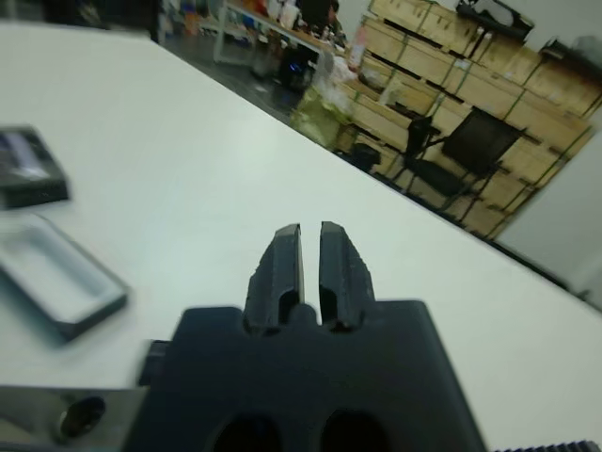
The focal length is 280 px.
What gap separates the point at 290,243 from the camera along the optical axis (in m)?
0.10

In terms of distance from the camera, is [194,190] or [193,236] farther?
[194,190]

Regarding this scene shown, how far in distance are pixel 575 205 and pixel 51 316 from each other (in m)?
2.73

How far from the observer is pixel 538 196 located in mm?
2093

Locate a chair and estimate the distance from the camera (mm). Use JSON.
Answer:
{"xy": [475, 141], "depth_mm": 2101}

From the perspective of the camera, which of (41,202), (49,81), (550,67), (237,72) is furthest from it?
(237,72)

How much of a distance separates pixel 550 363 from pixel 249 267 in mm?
397

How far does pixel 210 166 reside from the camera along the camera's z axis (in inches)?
16.32

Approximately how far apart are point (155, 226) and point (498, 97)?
2786 mm

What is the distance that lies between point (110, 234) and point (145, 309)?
9.3cm

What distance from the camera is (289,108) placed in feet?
10.43

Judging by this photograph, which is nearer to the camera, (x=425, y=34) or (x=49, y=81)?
(x=49, y=81)

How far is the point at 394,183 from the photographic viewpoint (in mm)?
2532

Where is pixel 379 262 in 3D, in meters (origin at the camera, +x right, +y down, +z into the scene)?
(0.095, 0.029, 0.388)

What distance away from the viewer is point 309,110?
2.34 meters

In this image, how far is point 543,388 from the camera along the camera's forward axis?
311 mm

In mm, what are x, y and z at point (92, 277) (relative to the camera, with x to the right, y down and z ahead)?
(-161, 26, 205)

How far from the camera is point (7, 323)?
17.8 cm
